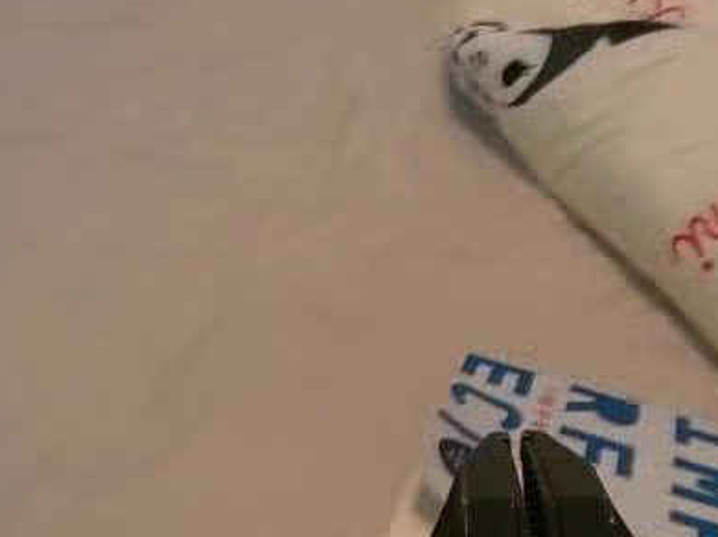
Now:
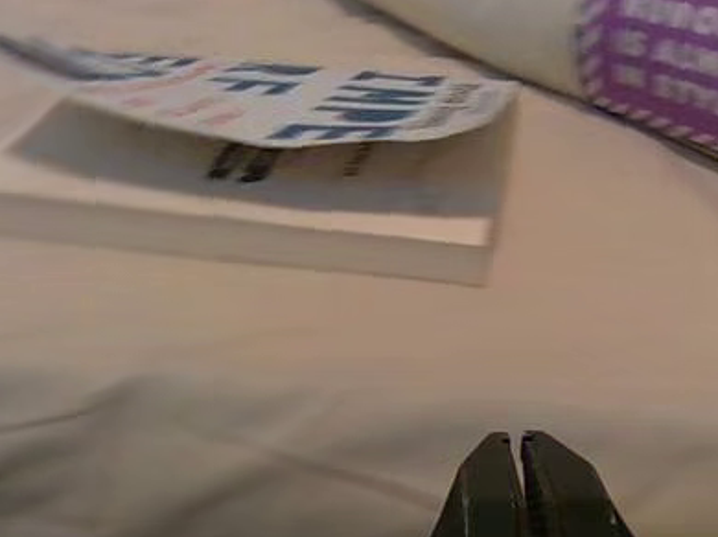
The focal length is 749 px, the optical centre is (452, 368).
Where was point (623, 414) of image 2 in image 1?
out of view
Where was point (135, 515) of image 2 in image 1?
out of view
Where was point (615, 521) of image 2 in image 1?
on the gripper
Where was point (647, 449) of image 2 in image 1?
out of view
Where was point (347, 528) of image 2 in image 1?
out of view
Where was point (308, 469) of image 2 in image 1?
out of view
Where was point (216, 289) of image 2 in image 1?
out of view
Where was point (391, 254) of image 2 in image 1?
out of view
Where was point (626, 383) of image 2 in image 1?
out of view
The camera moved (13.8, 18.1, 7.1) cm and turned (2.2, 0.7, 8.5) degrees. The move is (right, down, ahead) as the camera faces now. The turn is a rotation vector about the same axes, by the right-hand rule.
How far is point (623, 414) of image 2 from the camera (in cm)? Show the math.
Same point in image 1: out of view, so can't triangulate
Estimated depth ≈ 21.7 cm
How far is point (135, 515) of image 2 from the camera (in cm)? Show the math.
Same point in image 1: out of view, so can't triangulate
Estimated depth ≈ 24.4 cm
